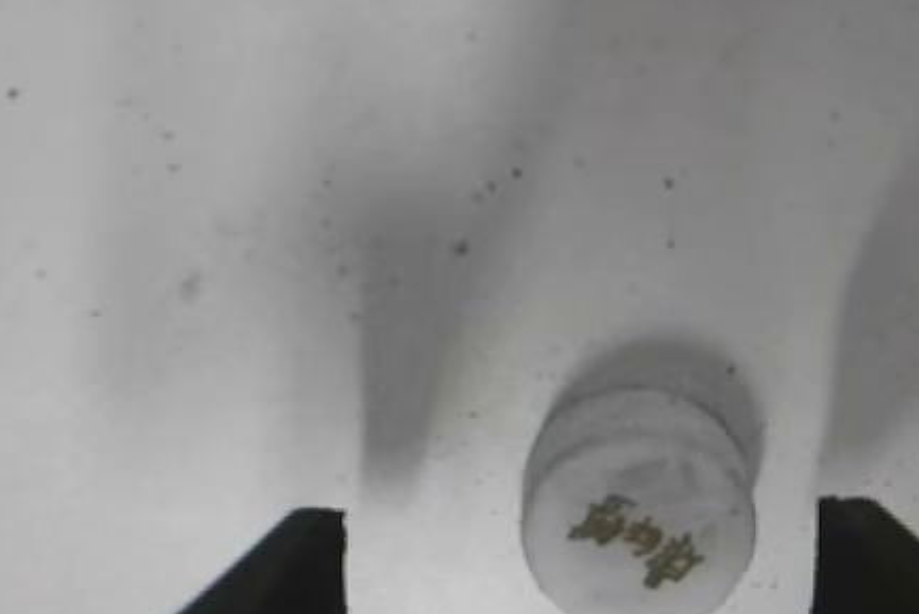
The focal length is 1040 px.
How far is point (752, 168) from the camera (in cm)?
12.1
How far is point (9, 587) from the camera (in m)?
0.146
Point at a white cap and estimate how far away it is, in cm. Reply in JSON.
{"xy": [639, 508], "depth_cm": 12.6}
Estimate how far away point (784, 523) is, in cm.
14.0
